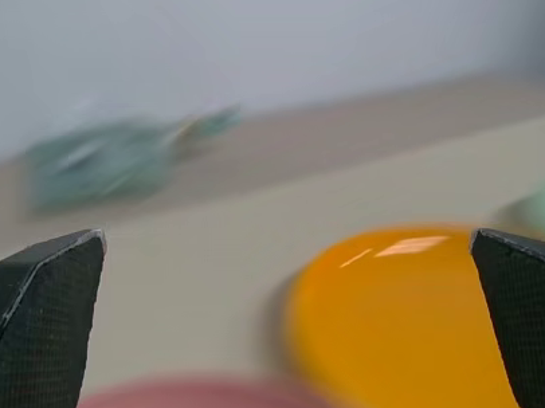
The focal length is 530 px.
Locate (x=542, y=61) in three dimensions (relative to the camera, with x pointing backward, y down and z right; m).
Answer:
(-0.897, -0.237, 0.447)

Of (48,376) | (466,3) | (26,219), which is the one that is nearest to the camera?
(48,376)

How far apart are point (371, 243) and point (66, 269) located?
255mm

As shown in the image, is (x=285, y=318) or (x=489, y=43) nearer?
(x=285, y=318)

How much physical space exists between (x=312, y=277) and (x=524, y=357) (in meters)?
0.20

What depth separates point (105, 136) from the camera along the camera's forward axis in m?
0.49

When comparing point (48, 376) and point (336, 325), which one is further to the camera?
point (336, 325)

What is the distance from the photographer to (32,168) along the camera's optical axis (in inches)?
17.51

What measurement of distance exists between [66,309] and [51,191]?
0.36m

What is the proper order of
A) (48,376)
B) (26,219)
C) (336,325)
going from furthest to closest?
1. (26,219)
2. (336,325)
3. (48,376)

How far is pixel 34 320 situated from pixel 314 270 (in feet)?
0.74

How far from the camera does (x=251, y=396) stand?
0.683ft

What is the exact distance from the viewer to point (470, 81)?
77.0cm

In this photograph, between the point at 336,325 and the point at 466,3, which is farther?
the point at 466,3

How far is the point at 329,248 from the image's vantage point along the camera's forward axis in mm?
304

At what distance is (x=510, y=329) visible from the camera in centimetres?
8.9

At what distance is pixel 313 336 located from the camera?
0.802ft

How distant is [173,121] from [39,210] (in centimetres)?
19.8

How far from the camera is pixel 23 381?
64 millimetres

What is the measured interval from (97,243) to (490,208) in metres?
0.36

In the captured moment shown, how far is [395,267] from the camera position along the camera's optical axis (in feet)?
1.02

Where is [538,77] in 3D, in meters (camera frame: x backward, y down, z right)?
(-0.794, -0.186, 0.389)

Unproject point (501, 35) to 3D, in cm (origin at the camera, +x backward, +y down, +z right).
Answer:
(-82.3, -25.7, 34.8)
